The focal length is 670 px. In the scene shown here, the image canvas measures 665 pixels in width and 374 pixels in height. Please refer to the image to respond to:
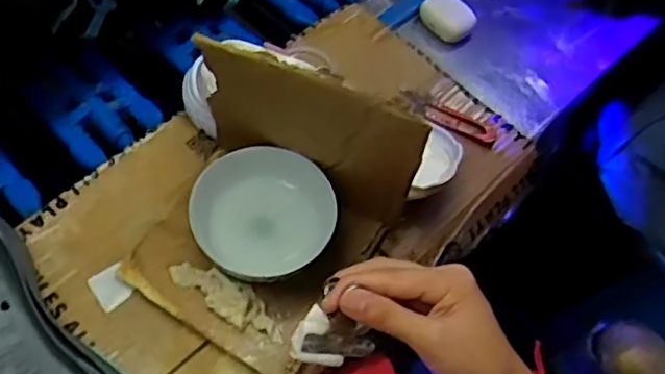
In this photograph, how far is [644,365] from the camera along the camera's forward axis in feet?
2.840

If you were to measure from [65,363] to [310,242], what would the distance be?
0.645ft

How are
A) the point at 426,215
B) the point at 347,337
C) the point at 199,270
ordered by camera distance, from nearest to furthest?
1. the point at 347,337
2. the point at 199,270
3. the point at 426,215

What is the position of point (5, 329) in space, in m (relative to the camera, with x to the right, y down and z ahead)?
(-0.232, 0.101, 0.470)

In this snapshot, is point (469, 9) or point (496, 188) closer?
point (496, 188)

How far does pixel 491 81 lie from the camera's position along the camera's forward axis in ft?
2.356

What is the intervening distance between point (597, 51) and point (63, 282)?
603mm

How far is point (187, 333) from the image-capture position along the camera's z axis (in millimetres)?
522

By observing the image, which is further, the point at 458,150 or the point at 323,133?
the point at 458,150

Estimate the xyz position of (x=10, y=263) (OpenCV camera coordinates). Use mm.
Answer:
(-233, 55, 477)

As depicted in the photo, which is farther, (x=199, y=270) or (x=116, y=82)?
(x=116, y=82)

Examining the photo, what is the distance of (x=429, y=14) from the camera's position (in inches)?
28.36

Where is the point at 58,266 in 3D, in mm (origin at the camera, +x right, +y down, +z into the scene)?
(-224, 65, 540)

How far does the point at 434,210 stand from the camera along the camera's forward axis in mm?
592

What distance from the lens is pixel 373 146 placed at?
474mm

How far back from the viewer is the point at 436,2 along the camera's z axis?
0.719 m

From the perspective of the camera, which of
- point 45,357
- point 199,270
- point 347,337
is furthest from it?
point 199,270

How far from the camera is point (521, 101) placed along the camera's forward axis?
69.4cm

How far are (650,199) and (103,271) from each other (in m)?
0.657

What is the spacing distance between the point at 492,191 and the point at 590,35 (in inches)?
10.65

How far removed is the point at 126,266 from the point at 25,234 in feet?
0.308

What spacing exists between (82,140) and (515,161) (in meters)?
0.422

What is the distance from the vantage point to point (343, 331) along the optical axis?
1.356 feet
